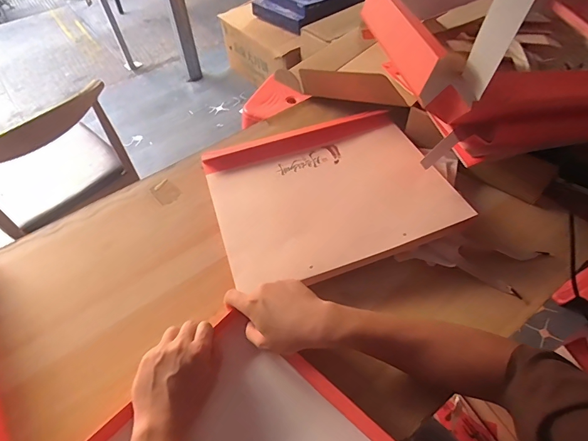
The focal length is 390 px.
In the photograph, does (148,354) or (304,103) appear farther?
(304,103)

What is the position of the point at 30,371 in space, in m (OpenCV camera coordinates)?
(-0.359, 0.205, 0.529)

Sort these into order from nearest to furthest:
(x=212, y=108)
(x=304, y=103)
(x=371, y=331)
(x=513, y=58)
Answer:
(x=371, y=331) < (x=513, y=58) < (x=304, y=103) < (x=212, y=108)

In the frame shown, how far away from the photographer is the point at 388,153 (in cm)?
68.9

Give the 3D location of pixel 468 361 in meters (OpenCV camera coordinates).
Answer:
(0.197, 0.159, 0.438)

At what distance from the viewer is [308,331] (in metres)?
0.45

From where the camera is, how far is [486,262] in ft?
1.93

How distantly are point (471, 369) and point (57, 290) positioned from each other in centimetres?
59.6

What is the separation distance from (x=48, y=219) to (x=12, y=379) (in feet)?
2.37

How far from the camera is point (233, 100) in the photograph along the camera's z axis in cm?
217.8

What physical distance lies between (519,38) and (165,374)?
0.76 meters

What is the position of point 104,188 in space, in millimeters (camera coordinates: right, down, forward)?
(-589, -100, 1207)

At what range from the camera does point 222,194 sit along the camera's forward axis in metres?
0.67

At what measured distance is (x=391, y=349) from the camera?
45.8 centimetres

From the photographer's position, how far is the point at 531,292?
55.3 centimetres

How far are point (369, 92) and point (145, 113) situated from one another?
1696 mm

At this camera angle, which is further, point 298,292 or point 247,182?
point 247,182

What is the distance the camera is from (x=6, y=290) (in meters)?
0.60

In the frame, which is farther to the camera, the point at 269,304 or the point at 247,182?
the point at 247,182

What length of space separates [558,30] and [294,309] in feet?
2.27

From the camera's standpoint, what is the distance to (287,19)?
201.5 cm

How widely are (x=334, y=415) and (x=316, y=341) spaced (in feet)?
0.36

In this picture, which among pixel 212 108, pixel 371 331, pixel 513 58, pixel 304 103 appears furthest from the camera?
pixel 212 108
